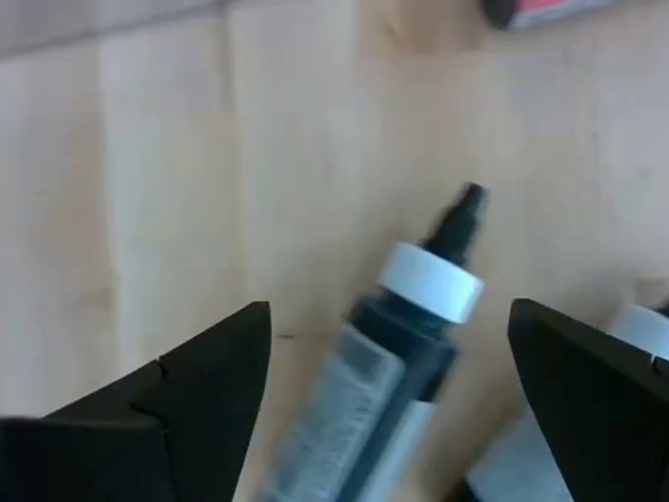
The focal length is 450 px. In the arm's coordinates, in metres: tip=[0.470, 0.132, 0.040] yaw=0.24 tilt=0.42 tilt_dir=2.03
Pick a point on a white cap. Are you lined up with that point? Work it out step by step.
White cap: pixel (431, 283)
Where the gripper would land: (402, 318)
Gap right in the picture ≈ 0.007 m
Gap up in the picture ≈ 0.009 m
Picture right, in the arm's axes = (cos(yaw), sin(yaw)) = (cos(0.24), sin(0.24)) = (0.971, 0.238)
Picture up, in the arm's axes = (-sin(yaw), cos(yaw)) = (-0.238, 0.971)
Move = gap right * picture right + gap up * picture up = 0.007 * (0.971, 0.238) + 0.009 * (-0.238, 0.971) = (0.005, 0.010) m
Target = tip + move = (0.470, 0.132) + (0.005, 0.010) = (0.475, 0.142) m
Distance to move = sqrt(0.005^2 + 0.010^2) = 0.011 m
Lined up (within 0.02 m)? 0.011 < 0.02, so yes
